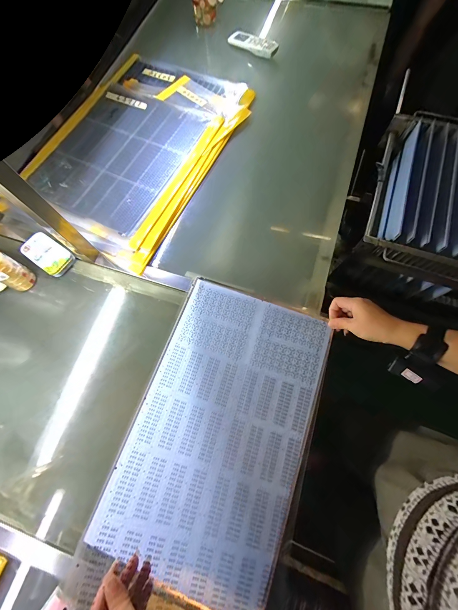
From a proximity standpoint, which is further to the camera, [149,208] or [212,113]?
[212,113]

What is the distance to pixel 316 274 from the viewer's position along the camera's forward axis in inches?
21.37

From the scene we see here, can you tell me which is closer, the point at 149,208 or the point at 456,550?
the point at 456,550

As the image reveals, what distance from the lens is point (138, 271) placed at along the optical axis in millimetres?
552

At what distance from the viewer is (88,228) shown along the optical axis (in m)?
0.581

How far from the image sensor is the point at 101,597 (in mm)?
303

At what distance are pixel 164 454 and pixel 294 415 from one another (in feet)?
0.761

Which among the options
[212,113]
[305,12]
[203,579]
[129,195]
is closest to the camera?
[203,579]

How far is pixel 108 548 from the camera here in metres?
0.327

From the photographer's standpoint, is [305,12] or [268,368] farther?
[305,12]

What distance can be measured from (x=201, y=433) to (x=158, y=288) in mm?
297

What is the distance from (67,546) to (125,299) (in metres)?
0.430

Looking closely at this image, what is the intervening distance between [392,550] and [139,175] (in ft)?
2.781

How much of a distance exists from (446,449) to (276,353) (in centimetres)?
31.6

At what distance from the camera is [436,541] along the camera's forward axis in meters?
0.310

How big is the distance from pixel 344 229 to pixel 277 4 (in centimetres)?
99.4

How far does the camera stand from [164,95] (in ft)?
2.319

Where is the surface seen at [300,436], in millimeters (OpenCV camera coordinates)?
(127, 232, 447)

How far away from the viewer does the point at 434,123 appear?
1.963 ft

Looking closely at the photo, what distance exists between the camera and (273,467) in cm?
42.9

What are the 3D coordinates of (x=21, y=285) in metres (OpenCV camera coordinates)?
(-0.437, -0.041, 0.532)

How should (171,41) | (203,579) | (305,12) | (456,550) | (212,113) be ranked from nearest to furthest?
(456,550) < (203,579) < (212,113) < (305,12) < (171,41)

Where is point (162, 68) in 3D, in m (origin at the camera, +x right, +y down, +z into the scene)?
(-0.194, -0.693, 0.740)
